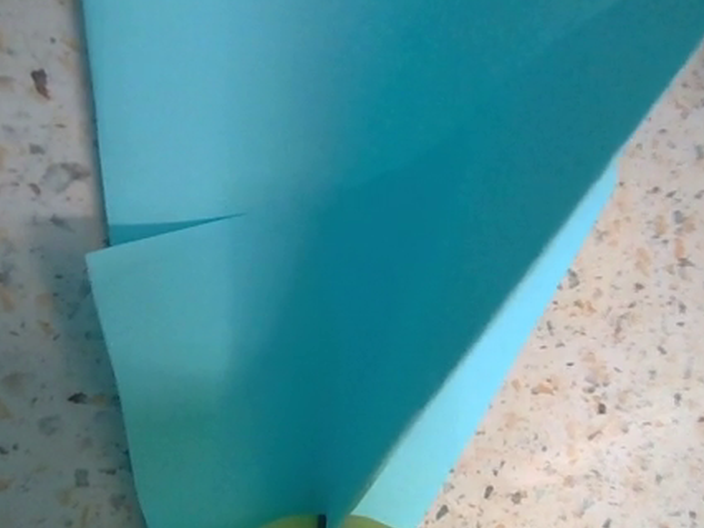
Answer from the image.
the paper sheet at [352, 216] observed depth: 3.9 inches
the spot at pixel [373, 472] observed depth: 3.6 inches
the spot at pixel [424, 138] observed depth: 4.0 inches
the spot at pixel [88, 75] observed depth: 3.3 inches
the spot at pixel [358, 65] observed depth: 4.0 inches
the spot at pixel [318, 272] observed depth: 3.8 inches
